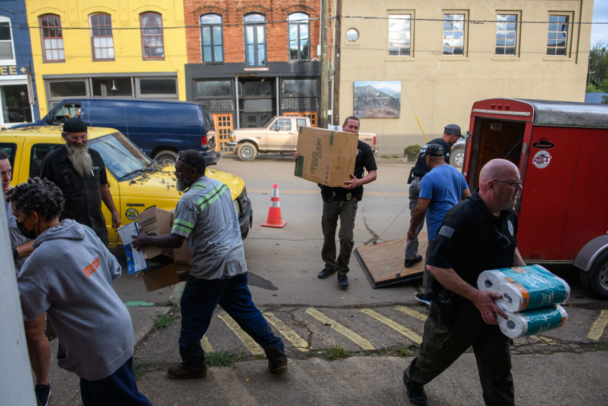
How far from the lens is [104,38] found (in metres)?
21.7

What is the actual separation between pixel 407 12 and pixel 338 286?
19.3 metres

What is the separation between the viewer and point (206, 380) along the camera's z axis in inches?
141

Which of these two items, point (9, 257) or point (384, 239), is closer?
point (9, 257)

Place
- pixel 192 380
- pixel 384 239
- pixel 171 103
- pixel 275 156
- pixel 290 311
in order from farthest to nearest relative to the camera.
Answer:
1. pixel 275 156
2. pixel 171 103
3. pixel 384 239
4. pixel 290 311
5. pixel 192 380

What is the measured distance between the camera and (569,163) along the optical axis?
17.0ft

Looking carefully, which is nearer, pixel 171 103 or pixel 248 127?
pixel 171 103

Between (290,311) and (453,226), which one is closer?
(453,226)

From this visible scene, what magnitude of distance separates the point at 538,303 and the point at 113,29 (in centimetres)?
2352

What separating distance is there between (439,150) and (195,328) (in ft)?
9.66

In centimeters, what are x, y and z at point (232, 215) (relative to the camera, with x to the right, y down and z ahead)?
(-57, 10, 351)

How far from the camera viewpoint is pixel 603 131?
509 centimetres

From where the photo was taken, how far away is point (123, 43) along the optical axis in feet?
71.1

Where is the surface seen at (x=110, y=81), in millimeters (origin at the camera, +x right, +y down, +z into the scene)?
(-9788, -6116, 22312)

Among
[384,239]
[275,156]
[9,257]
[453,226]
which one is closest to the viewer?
[9,257]

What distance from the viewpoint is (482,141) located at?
6.88m

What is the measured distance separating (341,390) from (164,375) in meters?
1.45

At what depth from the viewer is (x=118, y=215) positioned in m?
5.09

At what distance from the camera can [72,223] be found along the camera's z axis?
2.40 meters

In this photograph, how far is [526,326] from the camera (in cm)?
240

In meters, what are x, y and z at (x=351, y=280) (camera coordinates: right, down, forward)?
(0.61, 1.01, 5.75)

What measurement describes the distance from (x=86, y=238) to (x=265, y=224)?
5953mm

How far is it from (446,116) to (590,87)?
849 inches
